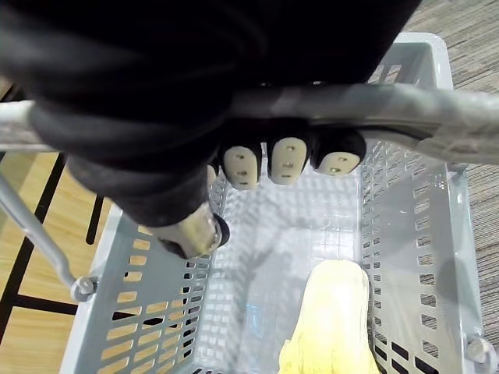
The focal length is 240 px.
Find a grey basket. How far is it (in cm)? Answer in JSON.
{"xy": [219, 313], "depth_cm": 31.7}
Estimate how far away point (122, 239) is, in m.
0.189
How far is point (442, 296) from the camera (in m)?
0.138
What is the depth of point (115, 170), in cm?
6.3
